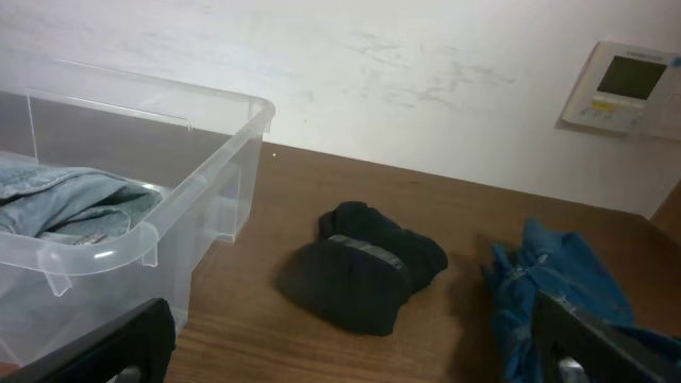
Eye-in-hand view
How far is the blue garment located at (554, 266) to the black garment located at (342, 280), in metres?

Approximately 0.219 metres

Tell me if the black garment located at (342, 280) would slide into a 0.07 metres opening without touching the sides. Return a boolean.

False

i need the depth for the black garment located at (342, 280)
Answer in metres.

Approximately 0.298 metres

